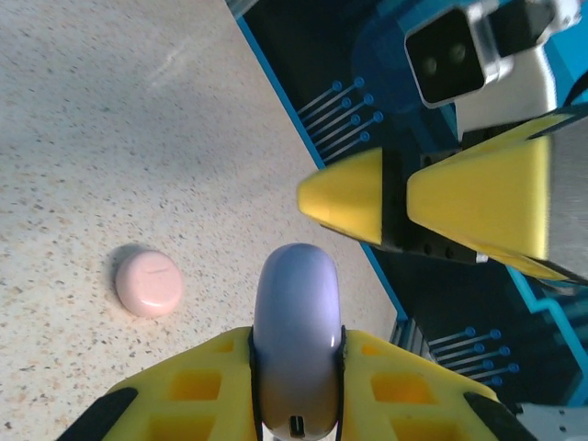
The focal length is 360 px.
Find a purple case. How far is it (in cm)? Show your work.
Location: (297, 312)
Endpoints: (253, 338), (340, 344)
Apparent size = √((340 − 253)² + (344 − 338)²) = 87 px
Real size ≈ 1.9 cm
Distance = focal length × real size / apparent size = 360 × 1.9 / 87 = 7.9 cm
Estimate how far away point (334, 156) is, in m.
0.71
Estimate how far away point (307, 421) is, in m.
0.08
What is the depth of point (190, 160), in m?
0.37
